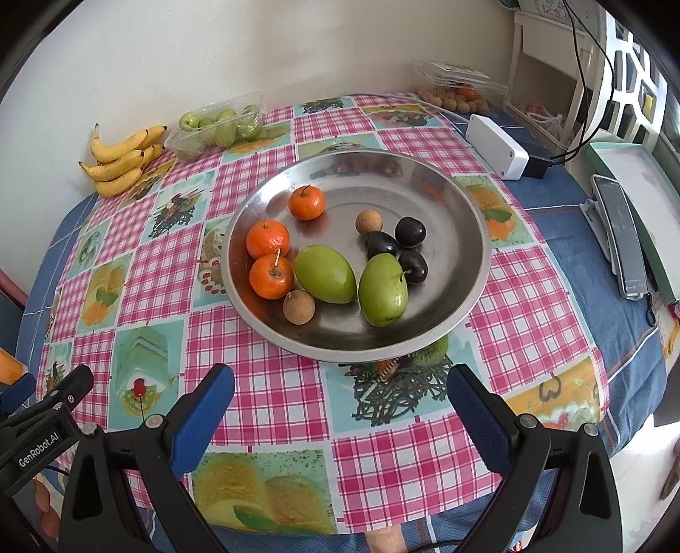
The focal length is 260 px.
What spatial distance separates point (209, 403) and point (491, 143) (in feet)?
1.312

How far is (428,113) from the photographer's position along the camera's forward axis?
36.8 centimetres

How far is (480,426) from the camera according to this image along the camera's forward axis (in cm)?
7.3

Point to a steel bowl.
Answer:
(451, 213)

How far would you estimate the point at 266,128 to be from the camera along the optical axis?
400 millimetres

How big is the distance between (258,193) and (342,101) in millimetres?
339

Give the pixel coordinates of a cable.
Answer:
(586, 106)

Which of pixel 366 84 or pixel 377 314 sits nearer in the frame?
pixel 377 314

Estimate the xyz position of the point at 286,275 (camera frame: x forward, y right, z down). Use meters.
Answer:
(0.204, -0.041, -0.014)

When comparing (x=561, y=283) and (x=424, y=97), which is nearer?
(x=561, y=283)

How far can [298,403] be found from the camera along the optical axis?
0.178 meters

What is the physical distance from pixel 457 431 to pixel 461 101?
1.783 ft

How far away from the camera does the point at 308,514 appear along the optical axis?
0.434 feet

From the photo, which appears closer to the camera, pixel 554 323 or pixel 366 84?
pixel 554 323

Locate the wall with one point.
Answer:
(298,43)

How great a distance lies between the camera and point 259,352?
0.201 meters

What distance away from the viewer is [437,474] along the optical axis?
0.454ft

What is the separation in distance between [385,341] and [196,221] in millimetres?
272

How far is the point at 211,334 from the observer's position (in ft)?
0.698

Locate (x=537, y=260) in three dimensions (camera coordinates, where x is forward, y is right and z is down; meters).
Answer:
(0.210, 0.204, -0.033)

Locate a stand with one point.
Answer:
(599, 228)
